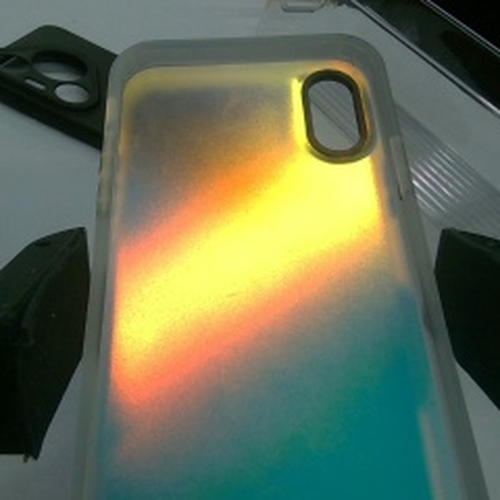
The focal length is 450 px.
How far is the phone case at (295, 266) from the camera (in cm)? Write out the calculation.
Physical size ≈ 6.6 cm
Opposite edges: (94, 266), (430, 266)
Size in pixels = 430 − 94 = 336 px
Depth = focal length × physical size / size in pixels = 450 × 6.6 / 336 = 8.8 cm
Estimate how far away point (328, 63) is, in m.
0.109
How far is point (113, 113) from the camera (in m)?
0.104
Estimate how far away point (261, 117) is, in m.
0.102
